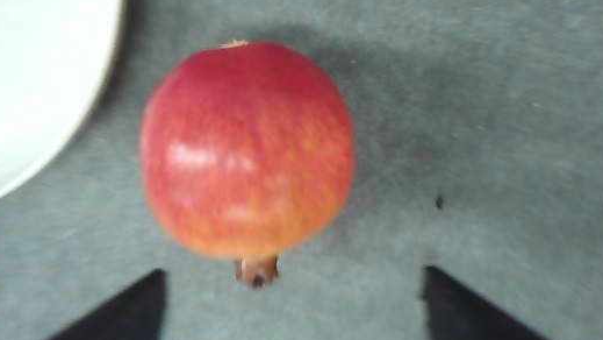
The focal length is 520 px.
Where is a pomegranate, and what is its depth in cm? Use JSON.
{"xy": [245, 143], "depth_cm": 15.8}
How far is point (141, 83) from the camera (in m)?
0.25
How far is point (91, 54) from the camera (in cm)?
24.1
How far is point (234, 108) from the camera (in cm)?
16.0
